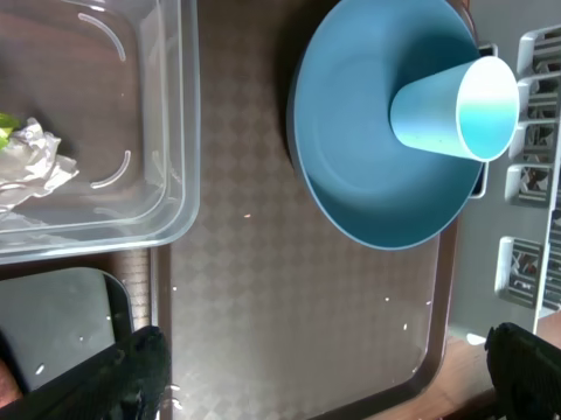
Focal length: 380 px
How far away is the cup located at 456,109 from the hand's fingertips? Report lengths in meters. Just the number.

0.220

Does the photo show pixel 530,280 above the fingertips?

yes

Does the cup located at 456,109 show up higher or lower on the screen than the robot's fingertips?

higher

